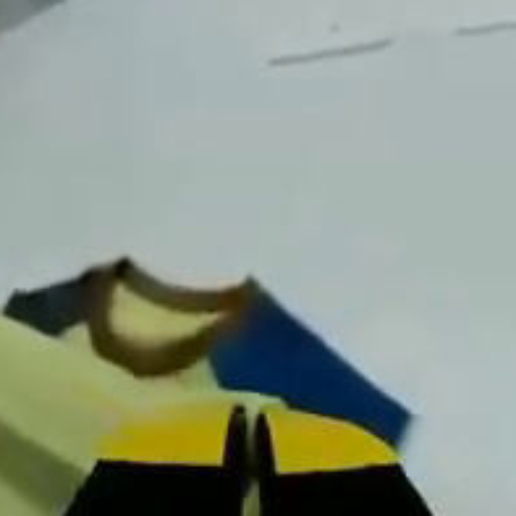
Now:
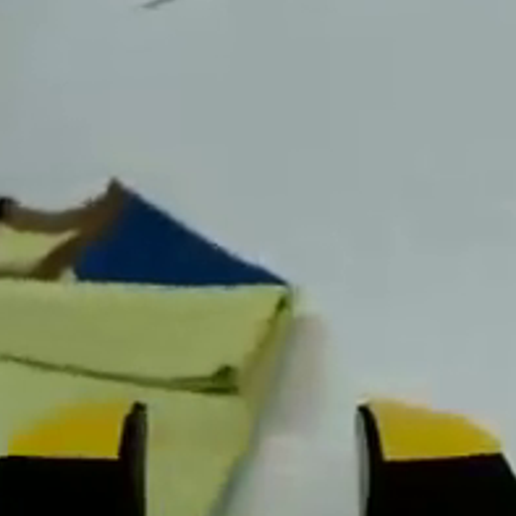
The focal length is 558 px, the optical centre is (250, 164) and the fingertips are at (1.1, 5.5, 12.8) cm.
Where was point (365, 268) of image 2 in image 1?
[482, 410]
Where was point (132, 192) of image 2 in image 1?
[269, 295]
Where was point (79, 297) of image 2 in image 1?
[212, 390]
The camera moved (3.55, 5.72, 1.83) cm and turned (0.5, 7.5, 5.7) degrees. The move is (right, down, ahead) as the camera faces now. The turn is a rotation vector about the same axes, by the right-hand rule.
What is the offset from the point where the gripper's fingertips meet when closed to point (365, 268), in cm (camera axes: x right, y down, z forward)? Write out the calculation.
In image 1: (482, 410)
Lens distortion: too large to triangulate
Depth by eye ≈ 18.2 cm
Right of the camera ≈ 3.9 cm
Down from the camera ≈ 3.5 cm
Offset = (right, down, depth) - fingertips = (3.9, 3.5, 18.2) - (1.1, 5.5, 12.8) = (2.8, -2.0, 5.4) cm
If I closed now, would that point be between the fingertips? no
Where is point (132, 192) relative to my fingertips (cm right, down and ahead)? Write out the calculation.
In image 1: (269, 295)
Lens distortion: small
Without the rotation = (269, 295) rotated by (-0.5, -7.5, -5.7) degrees = (209, 302)
Parallax in y = 302 - 192 = 110 px
Pixels from centre = 302 - 164 = 138 px
Depth = (focal length · move down - pixels from centre · move ahead) / parallax = (558 · 5.72 - 138 · 1.83) / 110 = (3191.76 - 252.54) / 110 = 2939.22 / 110 = 26.7 cm
Right of the camera = (x - centre x) · depth / focal length = (132 - 250) · 26.7 / 558 = -5.6 cm
Down from the camera = (y - centre y) · depth / focal length = (192 - 164) · 26.7 / 558 = 1.3 cm
Offset = (right, down, depth) - fingertips = (-5.6, 1.3, 26.7) - (1.1, 5.5, 12.8) = (-6.7, -4.2, 13.9) cm
If I closed now, would that point be between the fingertips? no
